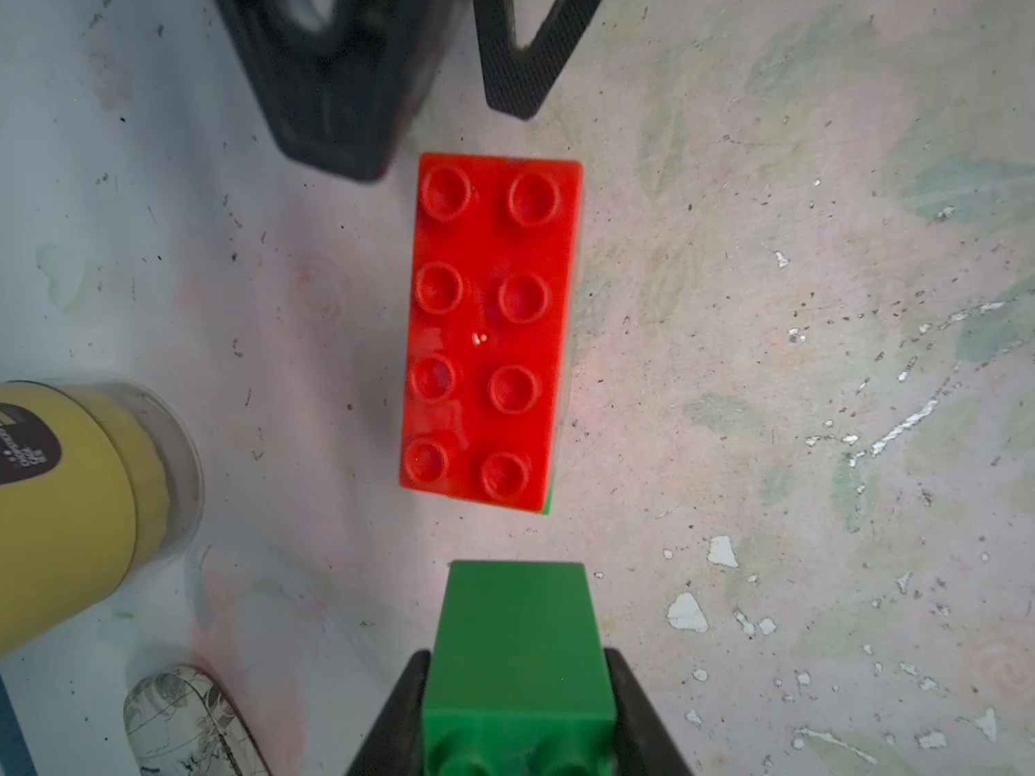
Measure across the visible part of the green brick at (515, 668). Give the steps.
Real size ≈ 3.1 cm
Opposite edges: (429, 668), (608, 668)
Size in the image = 608 − 429 = 179 px
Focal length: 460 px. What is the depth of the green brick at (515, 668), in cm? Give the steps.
Distance from the camera = focal length × real size / size in the image = 460 × 3.1 / 179 = 8.0 cm
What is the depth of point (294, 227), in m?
0.232
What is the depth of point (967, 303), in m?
0.191
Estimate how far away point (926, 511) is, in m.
0.206
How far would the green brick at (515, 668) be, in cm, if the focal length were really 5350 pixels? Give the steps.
Distance from the camera = focal length × real size / size in the image = 5350 × 3.1 / 179 = 92.7 cm
